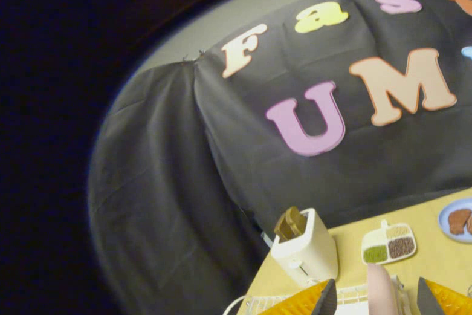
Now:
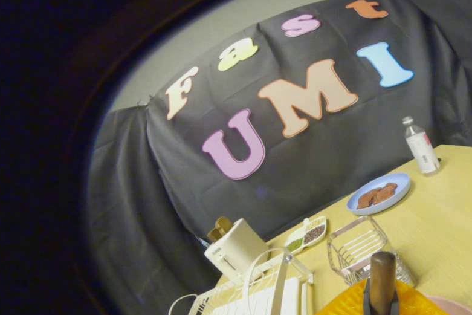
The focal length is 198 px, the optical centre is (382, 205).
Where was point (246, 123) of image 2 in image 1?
[327, 98]
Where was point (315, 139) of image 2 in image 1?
[402, 132]
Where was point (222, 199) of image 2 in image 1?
[282, 173]
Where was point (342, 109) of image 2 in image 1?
[439, 108]
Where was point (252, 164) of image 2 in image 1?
[326, 143]
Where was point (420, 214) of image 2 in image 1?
out of view
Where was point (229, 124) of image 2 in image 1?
[306, 94]
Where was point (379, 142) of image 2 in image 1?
[467, 153]
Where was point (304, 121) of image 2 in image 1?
[397, 112]
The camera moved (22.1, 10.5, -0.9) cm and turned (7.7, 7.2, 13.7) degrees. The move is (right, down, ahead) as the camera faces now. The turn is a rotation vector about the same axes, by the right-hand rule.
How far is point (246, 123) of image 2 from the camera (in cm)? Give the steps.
In image 1: (327, 98)
Lens distortion: too large to triangulate
Depth ≈ 64.1 cm
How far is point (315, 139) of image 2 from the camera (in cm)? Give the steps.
In image 1: (402, 132)
Lens distortion: too large to triangulate
Depth ≈ 79.0 cm
